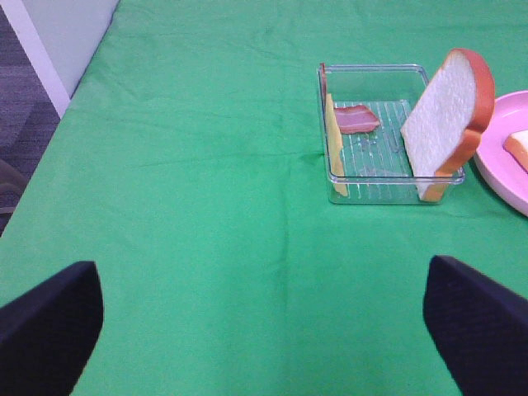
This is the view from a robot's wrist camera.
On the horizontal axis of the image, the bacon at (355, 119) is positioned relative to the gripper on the right.
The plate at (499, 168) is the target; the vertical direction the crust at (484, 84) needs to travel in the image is down.
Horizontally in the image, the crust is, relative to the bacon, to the right.
